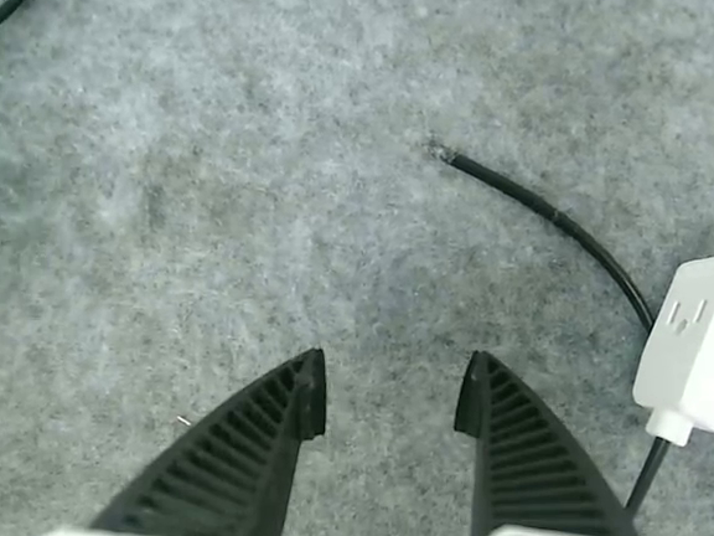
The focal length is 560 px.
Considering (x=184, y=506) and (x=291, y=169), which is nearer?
(x=184, y=506)

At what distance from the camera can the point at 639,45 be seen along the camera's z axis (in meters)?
0.193

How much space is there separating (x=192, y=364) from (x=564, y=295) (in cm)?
11.9

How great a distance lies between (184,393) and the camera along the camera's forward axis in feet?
0.550

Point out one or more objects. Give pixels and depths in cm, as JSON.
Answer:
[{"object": "white outlet socket", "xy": [703, 335], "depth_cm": 15.2}]

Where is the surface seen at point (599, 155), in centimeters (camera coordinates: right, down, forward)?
(8.0, -3.7, 18.8)

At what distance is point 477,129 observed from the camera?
0.184 meters

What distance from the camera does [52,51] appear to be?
0.569 ft

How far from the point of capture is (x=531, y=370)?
0.179 meters

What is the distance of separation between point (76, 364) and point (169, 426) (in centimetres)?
3.3

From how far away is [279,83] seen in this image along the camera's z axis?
0.589 feet

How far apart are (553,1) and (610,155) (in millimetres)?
55

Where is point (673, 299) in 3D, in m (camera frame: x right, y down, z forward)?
(0.097, 0.010, 0.174)

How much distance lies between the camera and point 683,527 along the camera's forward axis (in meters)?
0.179

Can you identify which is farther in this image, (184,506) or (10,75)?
(10,75)

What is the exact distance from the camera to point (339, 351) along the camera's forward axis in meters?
0.174

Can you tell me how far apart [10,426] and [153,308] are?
0.051m
